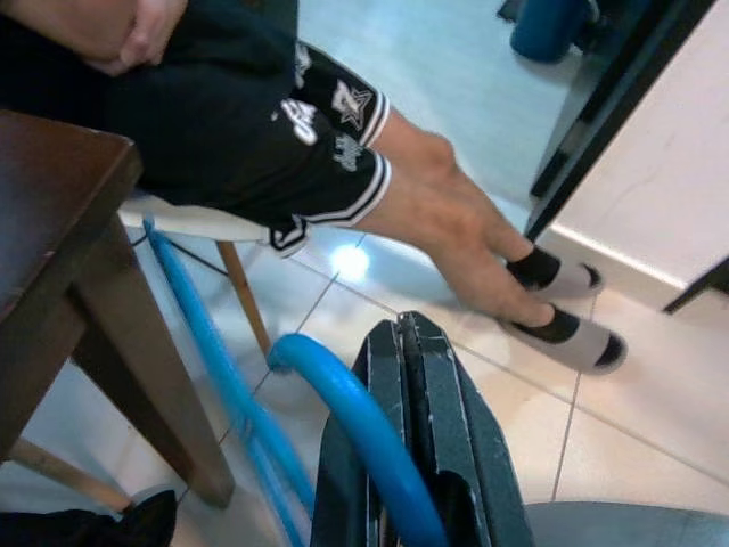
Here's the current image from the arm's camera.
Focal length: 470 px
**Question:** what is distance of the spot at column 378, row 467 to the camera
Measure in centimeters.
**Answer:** 6.5

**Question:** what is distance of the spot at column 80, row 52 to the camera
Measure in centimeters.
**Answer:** 41.6

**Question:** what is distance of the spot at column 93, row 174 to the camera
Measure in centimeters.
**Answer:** 20.2

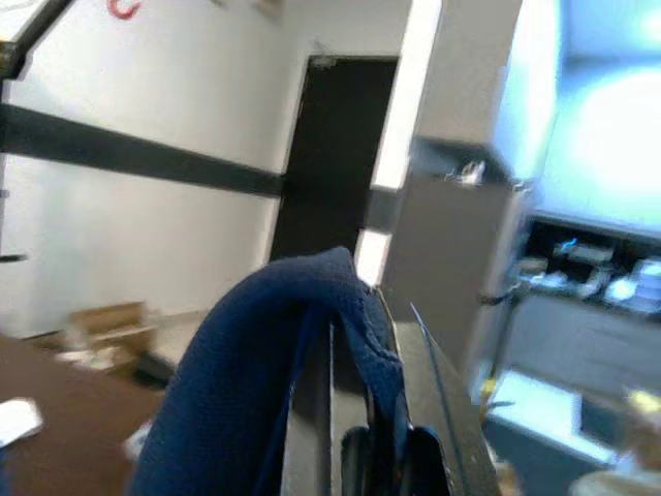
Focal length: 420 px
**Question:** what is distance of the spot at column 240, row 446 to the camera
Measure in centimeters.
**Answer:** 8.6

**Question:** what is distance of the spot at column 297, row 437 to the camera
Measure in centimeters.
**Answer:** 6.5

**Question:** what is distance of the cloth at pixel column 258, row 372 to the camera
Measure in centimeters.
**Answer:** 8.6

